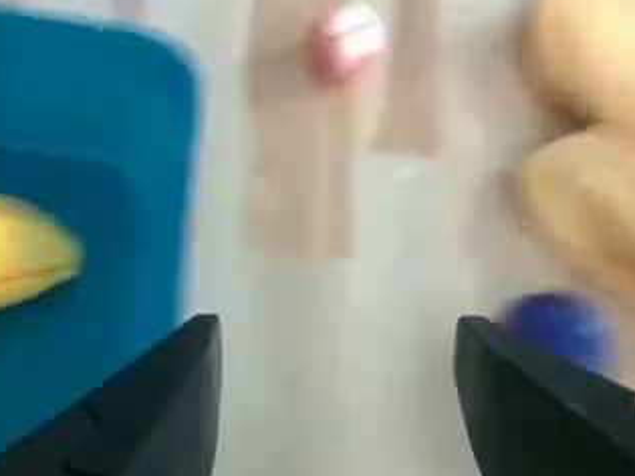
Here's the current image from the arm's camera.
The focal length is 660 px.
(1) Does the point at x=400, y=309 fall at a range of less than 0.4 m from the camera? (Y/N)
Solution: Y
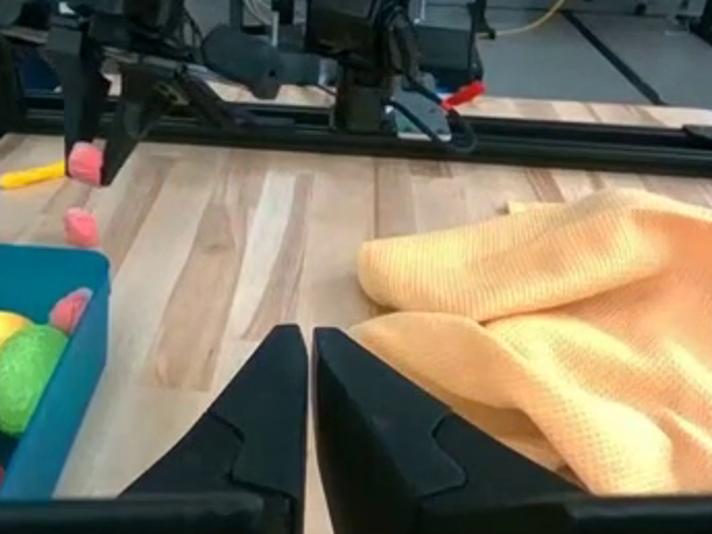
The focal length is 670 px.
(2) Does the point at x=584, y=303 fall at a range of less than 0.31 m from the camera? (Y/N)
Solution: N
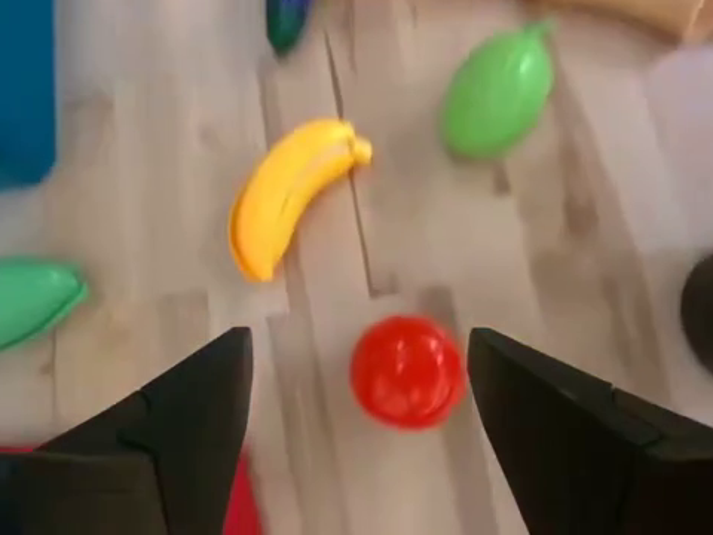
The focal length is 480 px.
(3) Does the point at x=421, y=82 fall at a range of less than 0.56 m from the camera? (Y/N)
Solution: Y
